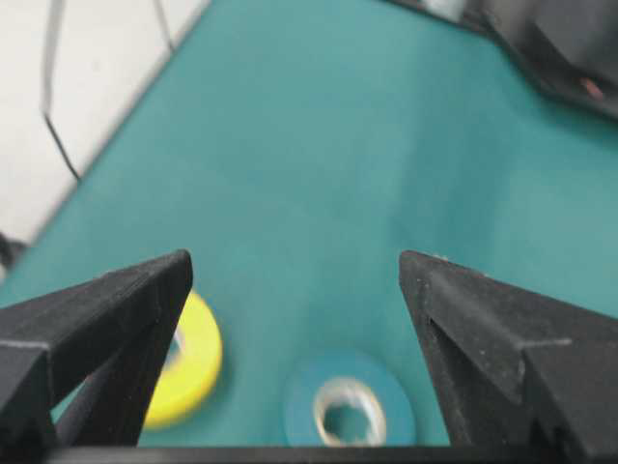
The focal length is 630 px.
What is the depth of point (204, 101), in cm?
45.0
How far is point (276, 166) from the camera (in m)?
0.43
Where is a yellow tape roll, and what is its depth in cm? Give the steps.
Position in the image: (187, 377)
Opposite edges: (172, 421), (210, 313)
Size in pixels = sqrt((210 - 172)**2 + (421 - 313)**2) = 114 px
Actual size ~ 6.1 cm
Distance from the camera = focal length * actual size / size in pixels = 630 * 6.1 / 114 = 33.7 cm
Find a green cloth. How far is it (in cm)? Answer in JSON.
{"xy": [314, 139], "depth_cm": 44.6}
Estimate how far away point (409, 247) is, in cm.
41.1
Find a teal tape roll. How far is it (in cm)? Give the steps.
Position in the image: (346, 377)
Opposite edges: (286, 398), (407, 398)
Size in pixels = 407 - 286 = 121 px
Actual size ~ 6.6 cm
Distance from the camera = focal length * actual size / size in pixels = 630 * 6.6 / 121 = 34.4 cm
